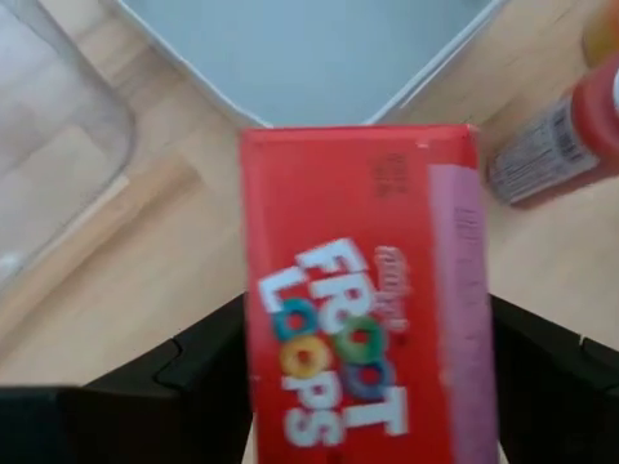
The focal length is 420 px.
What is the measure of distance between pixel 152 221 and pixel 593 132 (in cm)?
17.4

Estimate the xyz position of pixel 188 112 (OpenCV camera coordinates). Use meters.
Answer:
(-0.056, -0.056, 0.199)

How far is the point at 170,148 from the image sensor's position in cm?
19.7

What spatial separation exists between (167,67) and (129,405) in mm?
189

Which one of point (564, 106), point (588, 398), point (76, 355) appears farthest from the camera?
point (76, 355)

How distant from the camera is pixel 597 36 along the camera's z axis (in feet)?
0.612

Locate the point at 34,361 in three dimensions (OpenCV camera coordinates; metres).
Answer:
(-0.121, 0.057, 0.187)

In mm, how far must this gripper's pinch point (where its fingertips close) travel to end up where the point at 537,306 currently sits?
118

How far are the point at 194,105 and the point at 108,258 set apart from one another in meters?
0.081

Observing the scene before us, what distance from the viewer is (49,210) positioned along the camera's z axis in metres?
0.194

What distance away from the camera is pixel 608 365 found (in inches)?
2.44

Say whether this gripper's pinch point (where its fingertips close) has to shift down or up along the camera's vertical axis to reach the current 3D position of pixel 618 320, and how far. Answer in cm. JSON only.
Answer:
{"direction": "down", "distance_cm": 2.1}

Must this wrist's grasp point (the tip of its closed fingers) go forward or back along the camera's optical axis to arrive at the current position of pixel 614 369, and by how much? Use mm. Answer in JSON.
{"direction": "back", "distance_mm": 48}

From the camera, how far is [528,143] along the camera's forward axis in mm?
151

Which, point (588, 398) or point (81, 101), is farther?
point (81, 101)

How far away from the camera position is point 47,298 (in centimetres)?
19.0

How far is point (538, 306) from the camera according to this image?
0.606 ft

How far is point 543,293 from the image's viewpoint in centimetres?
18.5

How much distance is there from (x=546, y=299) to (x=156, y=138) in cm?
19.5

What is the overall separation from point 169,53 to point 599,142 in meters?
0.166

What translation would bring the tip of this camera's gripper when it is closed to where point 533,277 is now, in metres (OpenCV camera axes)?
(0.088, 0.001, 0.077)

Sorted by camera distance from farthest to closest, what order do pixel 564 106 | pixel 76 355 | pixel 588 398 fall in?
pixel 76 355
pixel 564 106
pixel 588 398

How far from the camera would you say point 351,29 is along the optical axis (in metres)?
0.200

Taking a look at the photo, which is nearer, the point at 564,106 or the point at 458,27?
the point at 564,106

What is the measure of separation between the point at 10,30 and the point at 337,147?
8.58 inches

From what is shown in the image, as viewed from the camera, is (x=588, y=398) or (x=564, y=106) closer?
(x=588, y=398)

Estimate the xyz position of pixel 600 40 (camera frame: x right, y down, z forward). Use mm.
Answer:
(134, -88, 185)
